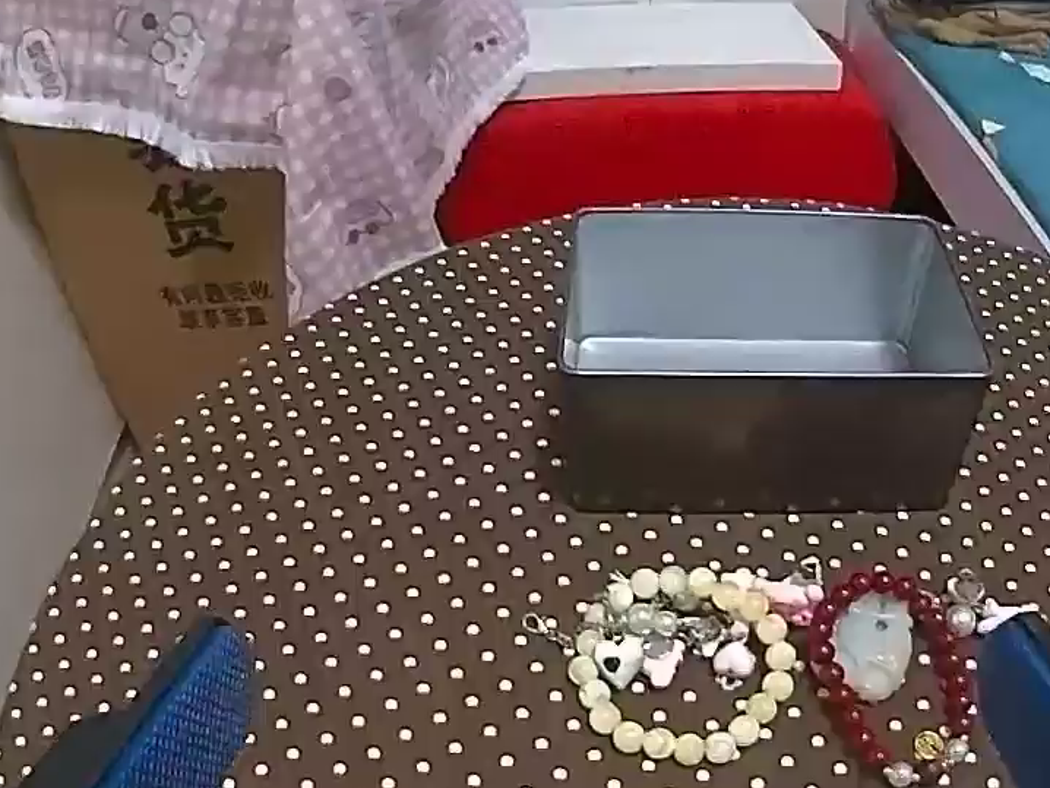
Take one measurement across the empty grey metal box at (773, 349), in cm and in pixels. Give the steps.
Actual size ≈ 11.8 cm
Endpoints: (773, 209), (773, 512)
Apparent size = 512 − 209 = 303 px
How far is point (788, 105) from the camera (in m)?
1.366
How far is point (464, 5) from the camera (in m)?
1.269
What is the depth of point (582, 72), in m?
1.357
